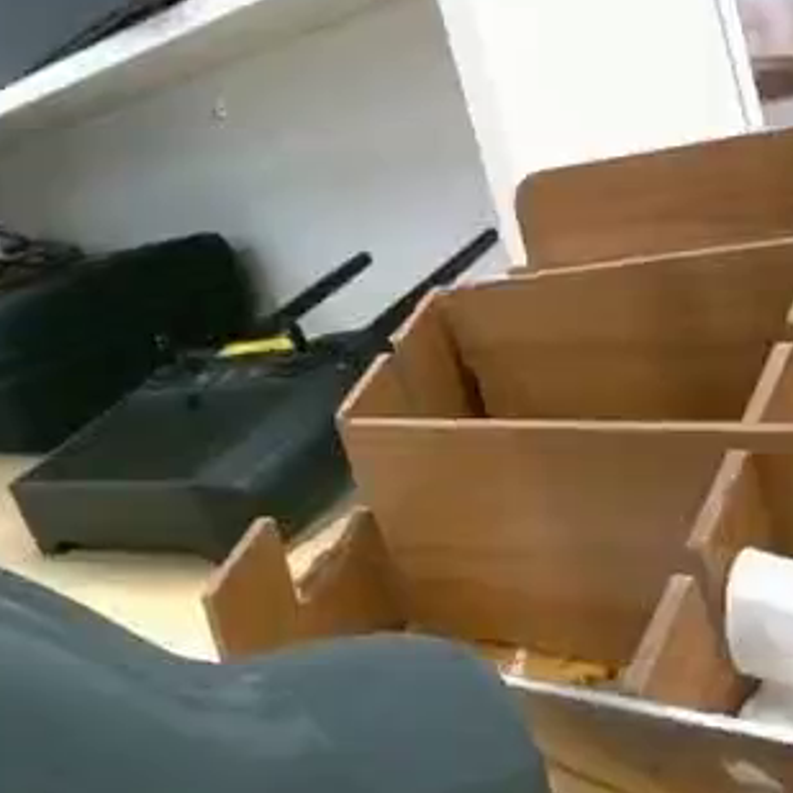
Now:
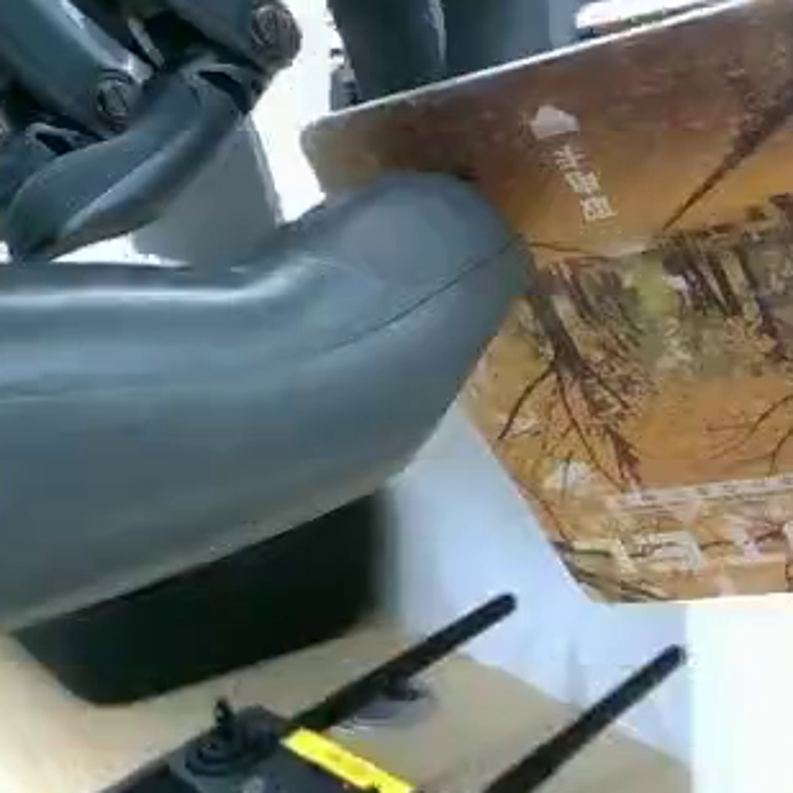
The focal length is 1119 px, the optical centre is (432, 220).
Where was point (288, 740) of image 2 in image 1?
[219, 353]
